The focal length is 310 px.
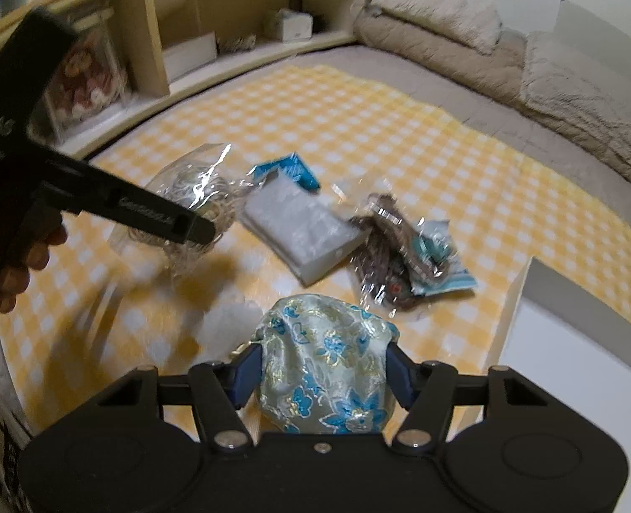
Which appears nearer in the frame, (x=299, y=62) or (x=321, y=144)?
(x=321, y=144)

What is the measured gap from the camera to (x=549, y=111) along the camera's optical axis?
57.9 centimetres

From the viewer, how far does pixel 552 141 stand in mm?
554

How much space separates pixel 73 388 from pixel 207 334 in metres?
0.148

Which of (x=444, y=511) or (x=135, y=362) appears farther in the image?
(x=135, y=362)

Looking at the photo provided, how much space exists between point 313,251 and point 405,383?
0.207 m

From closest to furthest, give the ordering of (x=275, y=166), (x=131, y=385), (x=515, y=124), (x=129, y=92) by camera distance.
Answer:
(x=131, y=385) < (x=275, y=166) < (x=129, y=92) < (x=515, y=124)

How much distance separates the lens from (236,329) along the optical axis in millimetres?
257

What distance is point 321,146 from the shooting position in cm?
44.1

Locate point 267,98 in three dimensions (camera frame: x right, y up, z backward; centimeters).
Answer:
(-9.1, 29.5, -52.8)

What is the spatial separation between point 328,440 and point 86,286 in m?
0.321

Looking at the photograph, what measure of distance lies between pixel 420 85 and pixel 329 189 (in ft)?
1.599

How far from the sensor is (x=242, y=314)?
26.7cm

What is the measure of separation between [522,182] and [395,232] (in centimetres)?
30.7

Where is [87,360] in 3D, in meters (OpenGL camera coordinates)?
(-0.211, -0.092, -0.219)

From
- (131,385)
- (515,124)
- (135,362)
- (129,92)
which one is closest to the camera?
(131,385)

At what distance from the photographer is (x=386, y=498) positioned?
1.51 inches

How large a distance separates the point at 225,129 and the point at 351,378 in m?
0.439

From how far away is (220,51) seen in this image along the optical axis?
663 mm

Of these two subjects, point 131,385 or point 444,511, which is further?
point 131,385

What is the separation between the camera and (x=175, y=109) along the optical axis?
49.7cm

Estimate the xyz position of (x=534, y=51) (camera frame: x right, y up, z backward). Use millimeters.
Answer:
(641, 627, -606)

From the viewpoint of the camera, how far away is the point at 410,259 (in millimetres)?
286
